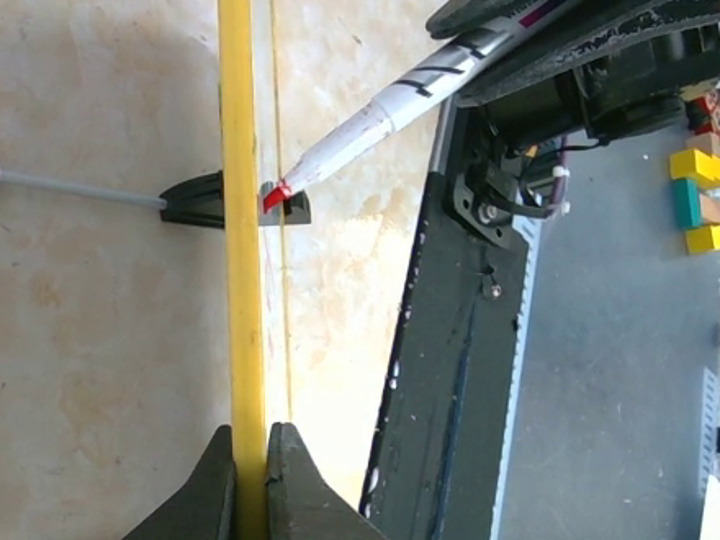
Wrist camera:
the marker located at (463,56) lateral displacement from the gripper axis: 4.7cm to the right
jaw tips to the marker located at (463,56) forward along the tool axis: 7.3cm
